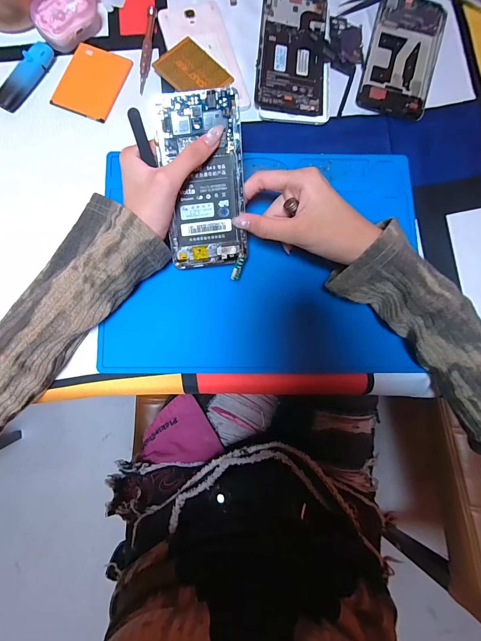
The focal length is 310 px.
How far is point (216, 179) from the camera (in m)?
0.269
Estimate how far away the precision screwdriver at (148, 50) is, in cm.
34.7
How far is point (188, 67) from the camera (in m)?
0.337
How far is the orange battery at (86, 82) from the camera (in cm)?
34.3
